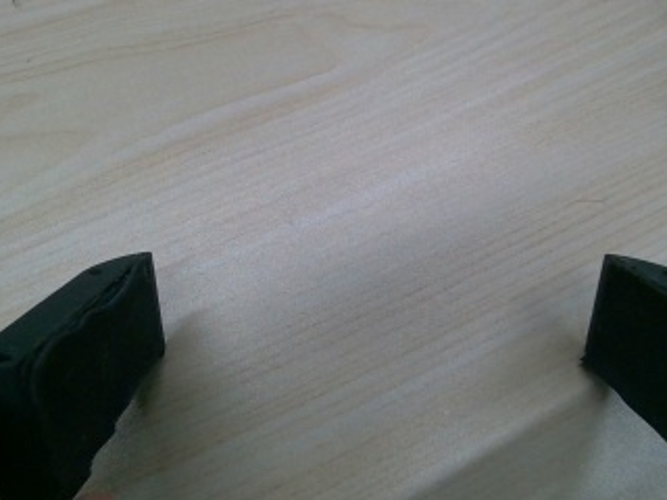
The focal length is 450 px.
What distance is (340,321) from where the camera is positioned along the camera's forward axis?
10.1 cm

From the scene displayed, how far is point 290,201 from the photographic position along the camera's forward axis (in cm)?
11.5

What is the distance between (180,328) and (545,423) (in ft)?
0.261

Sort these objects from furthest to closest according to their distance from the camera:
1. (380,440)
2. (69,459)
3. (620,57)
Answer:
1. (620,57)
2. (380,440)
3. (69,459)

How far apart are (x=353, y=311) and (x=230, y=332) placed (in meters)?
0.028

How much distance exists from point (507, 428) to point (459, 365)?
0.015 m

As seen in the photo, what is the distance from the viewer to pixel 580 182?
0.117m

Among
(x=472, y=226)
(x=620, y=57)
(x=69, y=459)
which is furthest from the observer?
(x=620, y=57)

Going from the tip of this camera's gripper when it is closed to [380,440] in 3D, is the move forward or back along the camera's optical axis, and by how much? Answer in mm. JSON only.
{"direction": "back", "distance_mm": 23}

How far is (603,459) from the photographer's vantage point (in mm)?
88

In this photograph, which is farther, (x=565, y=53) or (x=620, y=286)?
(x=565, y=53)

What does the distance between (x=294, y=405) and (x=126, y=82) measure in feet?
0.346

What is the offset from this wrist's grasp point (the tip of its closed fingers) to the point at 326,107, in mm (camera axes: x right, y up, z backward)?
(-12, 48, -15)

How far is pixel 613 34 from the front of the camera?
141 mm

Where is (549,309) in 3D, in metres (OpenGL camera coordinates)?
(0.049, -0.013, -0.102)

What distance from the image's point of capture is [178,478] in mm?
87

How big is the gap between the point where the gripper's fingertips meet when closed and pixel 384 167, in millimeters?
30

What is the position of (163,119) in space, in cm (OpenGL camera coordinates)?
(-4.8, 3.7, -12.7)

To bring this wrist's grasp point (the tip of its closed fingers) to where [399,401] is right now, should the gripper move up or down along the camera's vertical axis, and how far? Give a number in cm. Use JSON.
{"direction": "down", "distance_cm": 2.4}

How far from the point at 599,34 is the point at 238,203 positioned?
0.124 meters

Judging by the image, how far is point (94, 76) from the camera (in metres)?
0.135

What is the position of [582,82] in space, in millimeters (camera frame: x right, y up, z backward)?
(73, 49, -132)

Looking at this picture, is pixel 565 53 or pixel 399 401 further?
pixel 565 53

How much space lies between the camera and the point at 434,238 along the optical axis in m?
0.110

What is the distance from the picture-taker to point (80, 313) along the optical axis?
0.217 feet

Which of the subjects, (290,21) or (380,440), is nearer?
(380,440)

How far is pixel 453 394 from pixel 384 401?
0.57 inches
